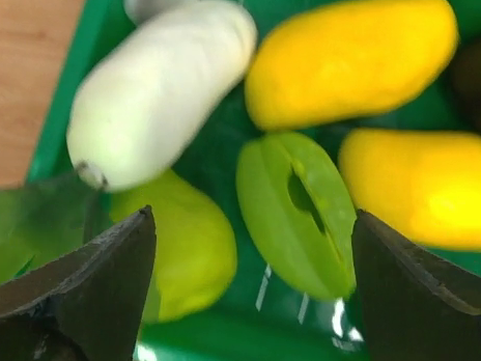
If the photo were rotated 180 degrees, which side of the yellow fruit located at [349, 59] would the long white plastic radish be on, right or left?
right

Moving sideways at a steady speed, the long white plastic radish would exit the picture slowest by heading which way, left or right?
right

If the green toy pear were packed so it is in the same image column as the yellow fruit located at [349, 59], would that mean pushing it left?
no

